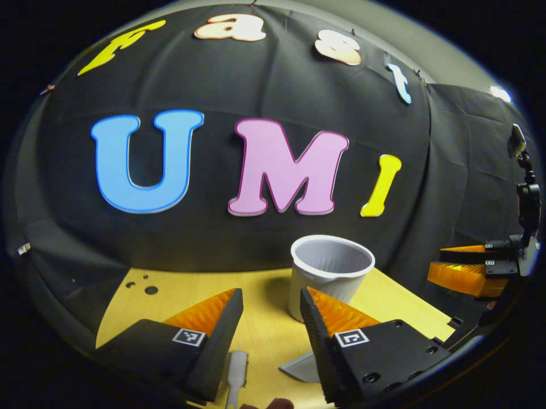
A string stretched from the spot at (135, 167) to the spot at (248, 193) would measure 11.6 inches.
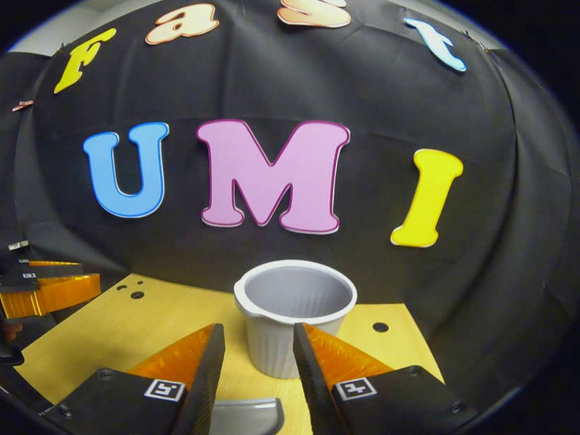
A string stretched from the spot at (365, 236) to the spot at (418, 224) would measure 6.0 inches.
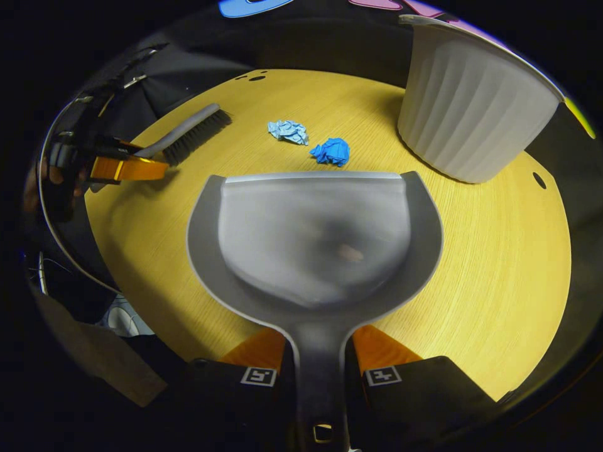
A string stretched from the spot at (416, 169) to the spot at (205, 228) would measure 10.9 inches.
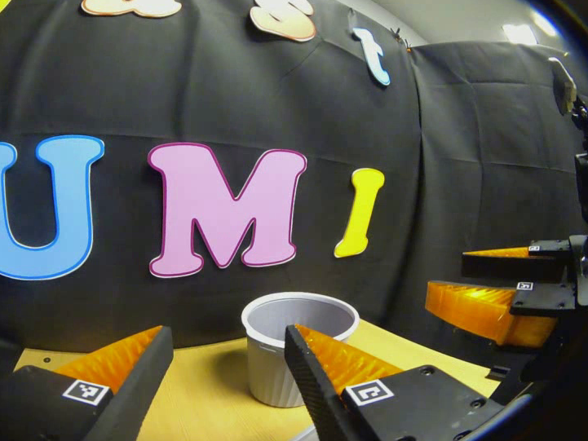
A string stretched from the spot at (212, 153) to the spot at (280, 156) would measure 5.7 inches.
